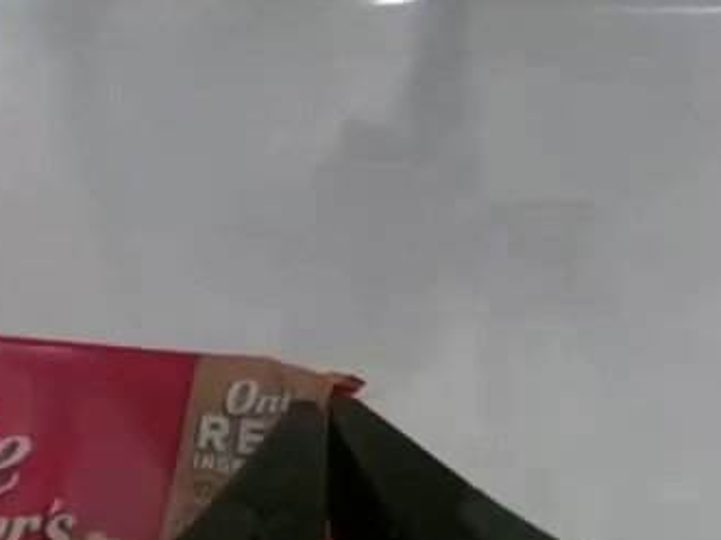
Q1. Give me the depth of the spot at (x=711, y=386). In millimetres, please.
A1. 152 mm from the camera.

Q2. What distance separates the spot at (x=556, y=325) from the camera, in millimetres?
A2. Around 159 mm.

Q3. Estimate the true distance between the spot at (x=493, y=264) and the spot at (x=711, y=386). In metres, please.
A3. I get 0.050 m.

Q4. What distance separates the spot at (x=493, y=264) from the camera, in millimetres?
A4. About 170 mm from the camera.

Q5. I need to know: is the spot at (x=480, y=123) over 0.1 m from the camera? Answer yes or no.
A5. Yes

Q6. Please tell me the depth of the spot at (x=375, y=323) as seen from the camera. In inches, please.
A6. 6.1 in, roughly.

